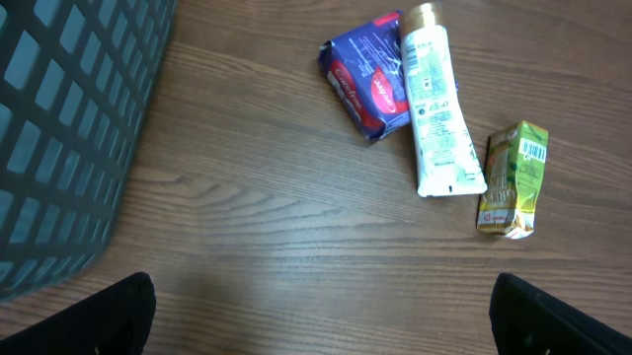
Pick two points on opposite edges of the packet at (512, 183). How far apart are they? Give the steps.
Physical size ≈ 13.6 cm
Edge pixels: (504, 235), (522, 122)
Size in pixels = sqrt((522 - 504)^2 + (235 - 122)^2) = 114 px
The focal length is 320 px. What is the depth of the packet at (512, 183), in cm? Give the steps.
Distance = focal length * physical size / size in pixels = 320 * 13.6 / 114 = 38.2 cm
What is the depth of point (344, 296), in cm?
35.3
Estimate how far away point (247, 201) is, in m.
0.359
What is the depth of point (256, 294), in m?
0.338
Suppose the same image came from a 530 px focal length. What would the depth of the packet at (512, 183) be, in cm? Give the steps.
Distance = focal length * physical size / size in pixels = 530 * 13.6 / 114 = 63.2 cm
